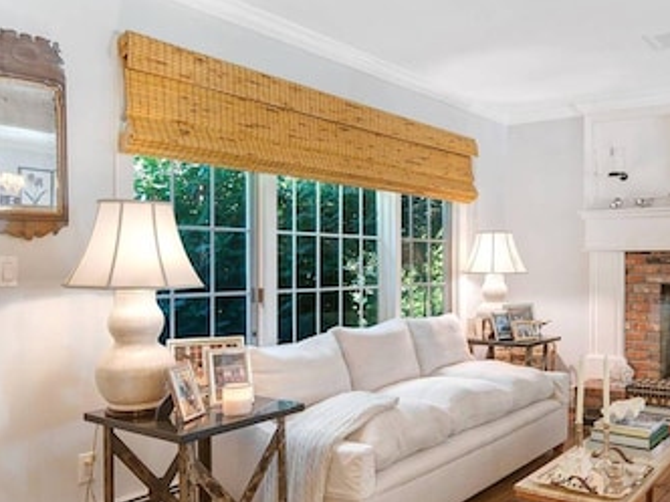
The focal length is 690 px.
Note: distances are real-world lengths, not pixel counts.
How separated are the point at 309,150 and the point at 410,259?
147 centimetres

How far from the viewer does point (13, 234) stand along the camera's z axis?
272cm

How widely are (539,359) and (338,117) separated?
2488mm

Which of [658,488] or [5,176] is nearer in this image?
[5,176]

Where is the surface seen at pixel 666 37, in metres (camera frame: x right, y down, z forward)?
(1.87, -1.21, 3.75)

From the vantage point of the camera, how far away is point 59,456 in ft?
9.42

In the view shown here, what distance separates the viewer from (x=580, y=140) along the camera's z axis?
5.41m

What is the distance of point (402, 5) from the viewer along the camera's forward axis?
3.44 m

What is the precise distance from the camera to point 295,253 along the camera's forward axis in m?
4.04

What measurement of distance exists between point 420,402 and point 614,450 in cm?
90

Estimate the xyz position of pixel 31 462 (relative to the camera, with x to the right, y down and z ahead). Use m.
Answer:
(-1.15, 0.81, 2.79)

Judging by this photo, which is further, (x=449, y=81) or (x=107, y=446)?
(x=449, y=81)

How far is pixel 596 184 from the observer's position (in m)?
5.28

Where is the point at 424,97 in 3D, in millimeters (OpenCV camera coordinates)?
(645, -1085, 4890)

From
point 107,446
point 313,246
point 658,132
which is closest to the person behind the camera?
point 107,446

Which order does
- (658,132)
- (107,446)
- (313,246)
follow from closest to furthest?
1. (107,446)
2. (313,246)
3. (658,132)

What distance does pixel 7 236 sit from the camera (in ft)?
8.90

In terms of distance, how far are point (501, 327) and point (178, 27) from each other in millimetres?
2837

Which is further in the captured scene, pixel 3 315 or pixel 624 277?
pixel 624 277

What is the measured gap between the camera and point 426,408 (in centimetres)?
313

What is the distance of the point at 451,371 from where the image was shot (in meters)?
4.12

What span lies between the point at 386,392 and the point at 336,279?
992mm

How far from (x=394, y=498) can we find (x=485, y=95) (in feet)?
11.2
